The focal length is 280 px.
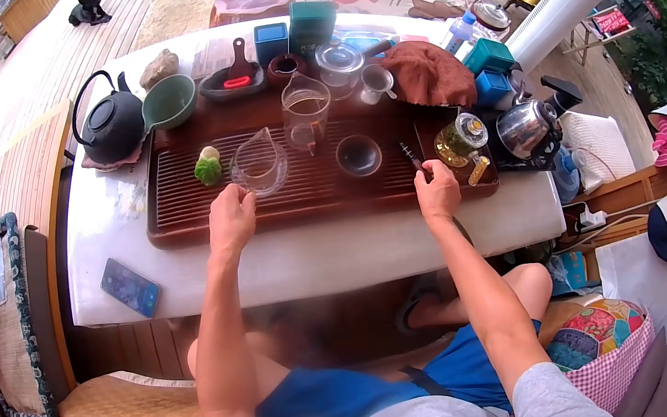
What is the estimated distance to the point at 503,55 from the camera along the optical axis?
0.560m

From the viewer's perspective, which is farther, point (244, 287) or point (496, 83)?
point (496, 83)

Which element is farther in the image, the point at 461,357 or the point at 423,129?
the point at 423,129

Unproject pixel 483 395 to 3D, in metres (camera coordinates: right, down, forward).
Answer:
(0.283, 0.356, 0.397)

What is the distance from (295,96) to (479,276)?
16.40 inches

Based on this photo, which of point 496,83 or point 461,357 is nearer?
point 461,357

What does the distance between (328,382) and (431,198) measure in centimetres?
37.7

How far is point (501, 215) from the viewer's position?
1.989 ft

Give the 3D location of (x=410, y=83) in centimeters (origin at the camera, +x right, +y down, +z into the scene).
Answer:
(15.3, -26.1, 53.1)

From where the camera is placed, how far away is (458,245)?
1.364 feet

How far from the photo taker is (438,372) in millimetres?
481

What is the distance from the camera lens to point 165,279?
472 mm

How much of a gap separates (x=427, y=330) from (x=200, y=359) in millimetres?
790

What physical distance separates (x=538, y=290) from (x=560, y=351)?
0.739 feet

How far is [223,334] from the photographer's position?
0.309 metres

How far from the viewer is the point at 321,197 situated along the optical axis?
553 millimetres

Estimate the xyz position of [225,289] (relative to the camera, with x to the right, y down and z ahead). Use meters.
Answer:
(-0.136, 0.097, 0.324)

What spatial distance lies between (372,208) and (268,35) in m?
0.451

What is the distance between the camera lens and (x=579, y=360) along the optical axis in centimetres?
39.7

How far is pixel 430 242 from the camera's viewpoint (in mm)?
547

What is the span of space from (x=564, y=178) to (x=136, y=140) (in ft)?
4.187
